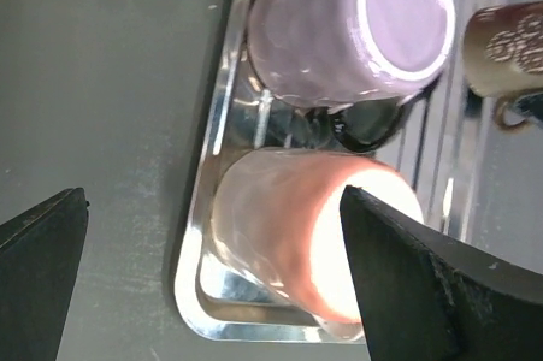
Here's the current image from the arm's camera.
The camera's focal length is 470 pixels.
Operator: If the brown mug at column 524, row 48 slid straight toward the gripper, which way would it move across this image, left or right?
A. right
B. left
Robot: B.
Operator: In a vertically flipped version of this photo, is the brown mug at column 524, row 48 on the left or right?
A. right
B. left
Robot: A.
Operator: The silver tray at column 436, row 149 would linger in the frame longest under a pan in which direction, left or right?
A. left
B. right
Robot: B.
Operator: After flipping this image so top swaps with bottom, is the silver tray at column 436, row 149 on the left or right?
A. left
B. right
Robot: B.
